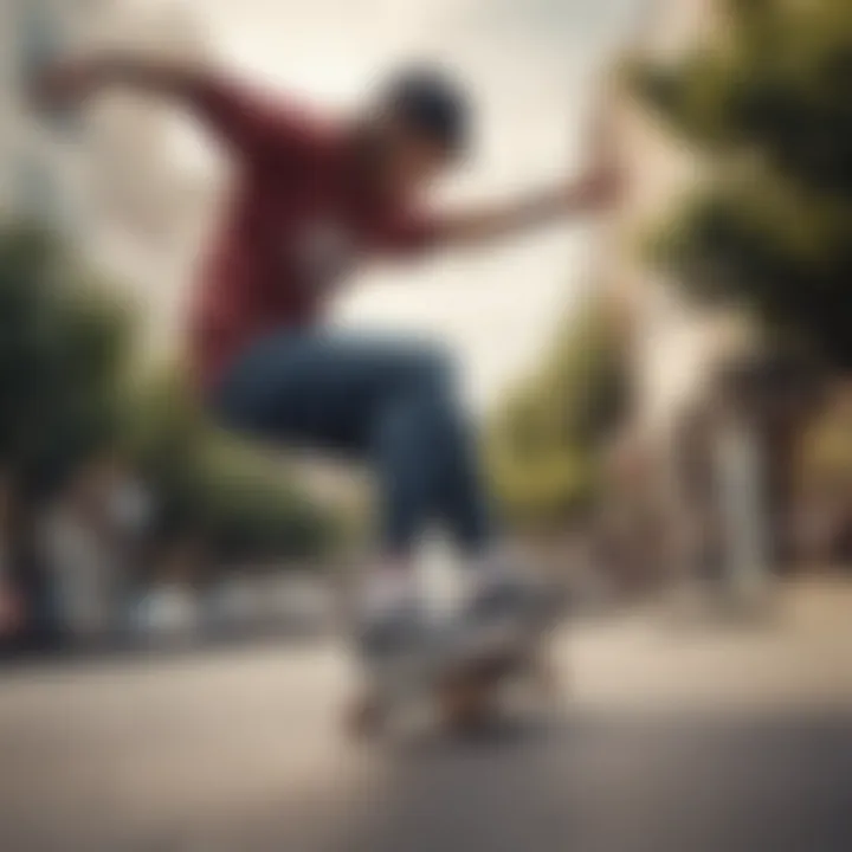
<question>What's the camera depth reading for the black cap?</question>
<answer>Close to 4.99 metres.</answer>
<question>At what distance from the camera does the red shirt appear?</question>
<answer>I'd estimate 4.97 metres.</answer>
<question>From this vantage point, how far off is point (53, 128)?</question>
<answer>Point (53, 128) sits about 4.98 metres away.</answer>
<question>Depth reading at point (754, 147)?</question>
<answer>Maybe 4.98 metres.</answer>
